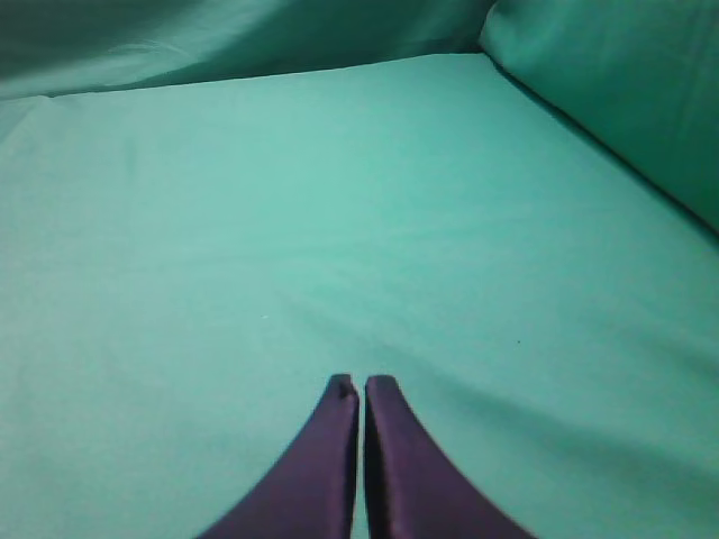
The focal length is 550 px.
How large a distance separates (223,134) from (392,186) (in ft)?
0.597

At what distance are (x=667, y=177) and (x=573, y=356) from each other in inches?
7.22

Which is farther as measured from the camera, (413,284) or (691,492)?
(413,284)

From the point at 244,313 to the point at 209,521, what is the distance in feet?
0.408

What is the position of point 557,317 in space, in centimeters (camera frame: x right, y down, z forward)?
(11.6, 4.0, 32.7)

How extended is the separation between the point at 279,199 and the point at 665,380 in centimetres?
28.5

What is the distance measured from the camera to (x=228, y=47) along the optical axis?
2.001ft

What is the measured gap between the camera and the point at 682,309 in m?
0.328

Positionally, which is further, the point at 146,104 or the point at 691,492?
the point at 146,104

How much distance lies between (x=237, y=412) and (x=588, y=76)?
0.390m

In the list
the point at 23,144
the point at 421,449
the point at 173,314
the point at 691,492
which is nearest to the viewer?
the point at 421,449

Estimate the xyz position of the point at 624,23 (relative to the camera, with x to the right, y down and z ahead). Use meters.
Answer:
(0.198, -0.171, 0.421)

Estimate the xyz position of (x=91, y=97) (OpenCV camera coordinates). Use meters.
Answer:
(-0.286, -0.161, 0.588)

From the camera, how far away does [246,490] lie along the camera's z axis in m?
0.254

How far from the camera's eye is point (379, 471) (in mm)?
80

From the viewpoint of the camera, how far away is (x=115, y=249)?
1.285ft

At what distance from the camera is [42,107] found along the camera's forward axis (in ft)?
1.880

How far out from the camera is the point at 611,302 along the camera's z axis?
335 millimetres

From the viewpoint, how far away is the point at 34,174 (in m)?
0.473

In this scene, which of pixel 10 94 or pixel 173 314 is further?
pixel 10 94

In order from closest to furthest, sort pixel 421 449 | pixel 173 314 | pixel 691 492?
pixel 421 449
pixel 691 492
pixel 173 314

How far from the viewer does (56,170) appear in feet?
1.568
